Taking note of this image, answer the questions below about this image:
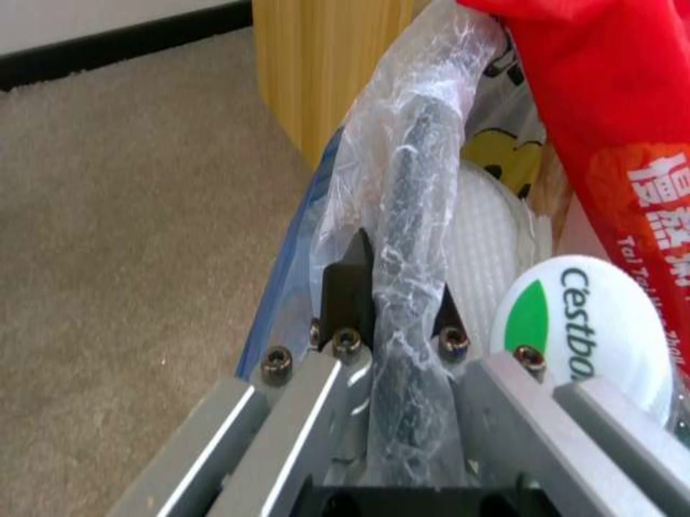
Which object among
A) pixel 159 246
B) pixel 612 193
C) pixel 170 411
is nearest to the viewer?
pixel 612 193

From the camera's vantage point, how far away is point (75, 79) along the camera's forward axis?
0.724 m

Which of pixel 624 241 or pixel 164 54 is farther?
pixel 164 54

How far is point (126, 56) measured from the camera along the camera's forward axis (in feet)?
2.533

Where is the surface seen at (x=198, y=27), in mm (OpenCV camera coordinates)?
(-352, -414, 835)

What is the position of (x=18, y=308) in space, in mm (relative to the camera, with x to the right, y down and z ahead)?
(-433, 51, 457)

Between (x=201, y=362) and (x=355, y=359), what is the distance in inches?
16.06

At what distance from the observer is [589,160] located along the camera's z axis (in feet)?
0.349

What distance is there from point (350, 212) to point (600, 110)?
0.074m

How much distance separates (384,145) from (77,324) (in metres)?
0.511

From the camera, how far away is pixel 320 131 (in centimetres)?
57.3

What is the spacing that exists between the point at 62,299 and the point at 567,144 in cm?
58.4

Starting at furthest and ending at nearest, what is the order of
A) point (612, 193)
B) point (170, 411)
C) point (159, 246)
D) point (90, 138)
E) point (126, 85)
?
point (126, 85) > point (90, 138) > point (159, 246) > point (170, 411) > point (612, 193)

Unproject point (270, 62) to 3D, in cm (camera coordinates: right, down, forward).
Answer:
(-14.0, -27.5, 65.5)

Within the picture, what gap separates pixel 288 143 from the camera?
26.65 inches

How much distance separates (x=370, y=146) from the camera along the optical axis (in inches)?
4.32

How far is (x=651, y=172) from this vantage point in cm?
9.8

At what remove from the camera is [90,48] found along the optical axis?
72.9cm

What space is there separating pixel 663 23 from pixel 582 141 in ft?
0.093

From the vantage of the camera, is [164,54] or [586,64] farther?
[164,54]

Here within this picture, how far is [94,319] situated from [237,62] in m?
0.542

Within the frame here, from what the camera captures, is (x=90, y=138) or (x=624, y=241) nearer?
(x=624, y=241)

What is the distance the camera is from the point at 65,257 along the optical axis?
502mm
